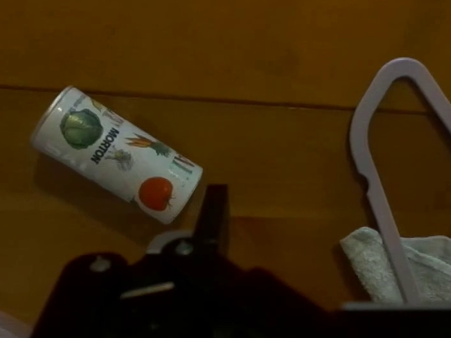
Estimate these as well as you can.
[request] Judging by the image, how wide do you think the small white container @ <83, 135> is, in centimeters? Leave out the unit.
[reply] 3.7
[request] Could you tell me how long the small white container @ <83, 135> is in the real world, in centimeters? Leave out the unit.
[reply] 8.8
